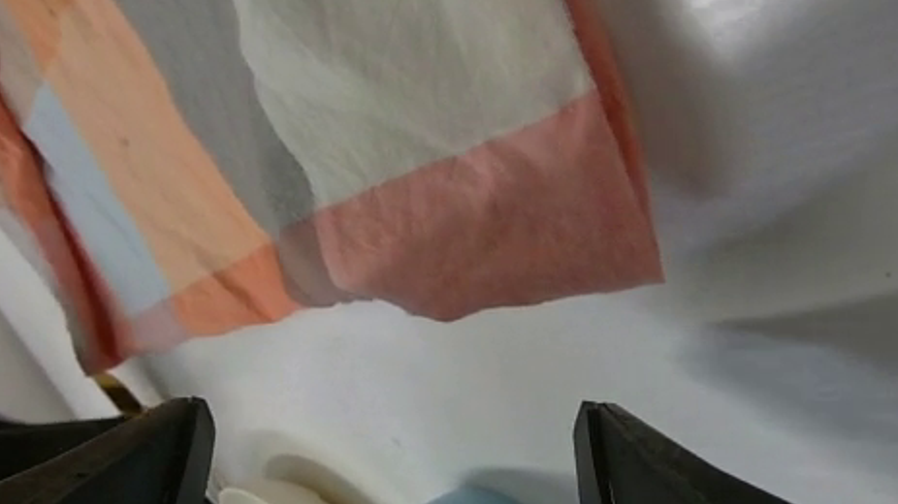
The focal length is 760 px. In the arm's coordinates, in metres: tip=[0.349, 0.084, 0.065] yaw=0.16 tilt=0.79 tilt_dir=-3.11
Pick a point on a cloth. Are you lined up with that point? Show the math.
Cloth: at (206, 16)
Where the gripper would land if lowered vertically: (547, 297)
Offset right in the picture ≈ -0.114 m
Offset up in the picture ≈ 0.034 m
Picture right, in the arm's axes = (cos(yaw), sin(yaw)) = (cos(0.16), sin(0.16)) = (0.987, 0.159)
Picture up, in the arm's axes = (-sin(yaw), cos(yaw)) = (-0.159, 0.987)
Move = offset right * picture right + offset up * picture up = -0.114 * (0.987, 0.159) + 0.034 * (-0.159, 0.987) = (-0.118, 0.015) m
Target = tip + move = (0.349, 0.084) + (-0.118, 0.015) = (0.231, 0.099) m
Distance to move = sqrt((-0.118)^2 + 0.015^2) = 0.119 m
Lined up (within 0.02 m)? 0.119 >= 0.02, so no
